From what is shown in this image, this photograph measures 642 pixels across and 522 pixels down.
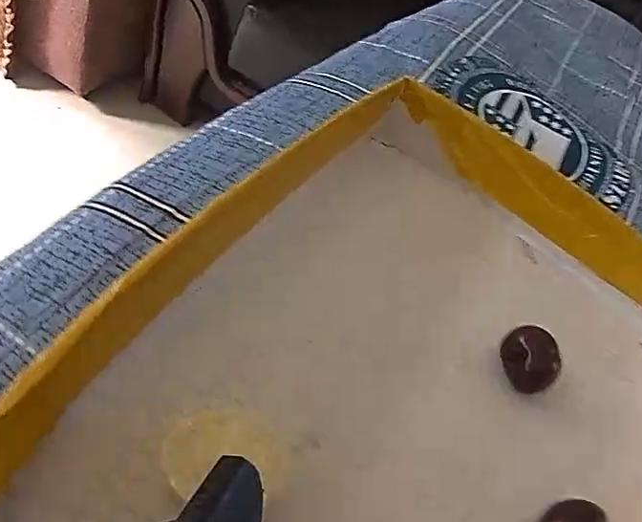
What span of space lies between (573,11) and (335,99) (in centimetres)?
38.5

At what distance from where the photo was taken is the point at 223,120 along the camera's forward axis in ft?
1.019

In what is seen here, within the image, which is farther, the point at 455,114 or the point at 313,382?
the point at 455,114

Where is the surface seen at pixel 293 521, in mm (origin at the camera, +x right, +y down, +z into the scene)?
(-12, 87, 185)

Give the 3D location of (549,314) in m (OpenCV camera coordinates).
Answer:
(0.116, 0.027, 0.282)

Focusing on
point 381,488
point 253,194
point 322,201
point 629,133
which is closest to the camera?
point 381,488

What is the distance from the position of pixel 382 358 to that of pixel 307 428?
0.047m

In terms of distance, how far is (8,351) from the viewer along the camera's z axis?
0.617ft

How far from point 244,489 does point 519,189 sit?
0.250 meters

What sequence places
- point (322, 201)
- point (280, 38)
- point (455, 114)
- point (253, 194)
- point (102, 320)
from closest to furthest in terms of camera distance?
1. point (102, 320)
2. point (253, 194)
3. point (322, 201)
4. point (455, 114)
5. point (280, 38)

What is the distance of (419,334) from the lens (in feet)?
0.823

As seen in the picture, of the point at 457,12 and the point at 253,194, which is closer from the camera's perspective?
the point at 253,194

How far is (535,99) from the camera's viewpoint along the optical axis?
40.9 centimetres

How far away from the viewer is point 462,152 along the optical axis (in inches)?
12.27

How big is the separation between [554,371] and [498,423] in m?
0.036

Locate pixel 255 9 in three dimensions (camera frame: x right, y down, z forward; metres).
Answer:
(-0.159, -0.523, 1.156)

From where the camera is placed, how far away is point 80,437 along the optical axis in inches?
6.97

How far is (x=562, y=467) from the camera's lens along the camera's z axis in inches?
8.88

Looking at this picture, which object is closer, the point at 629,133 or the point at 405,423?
the point at 405,423

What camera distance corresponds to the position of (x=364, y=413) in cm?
21.9

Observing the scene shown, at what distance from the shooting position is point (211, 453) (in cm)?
16.4

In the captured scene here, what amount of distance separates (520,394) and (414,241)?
8.9 centimetres

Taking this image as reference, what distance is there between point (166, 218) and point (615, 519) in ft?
0.771
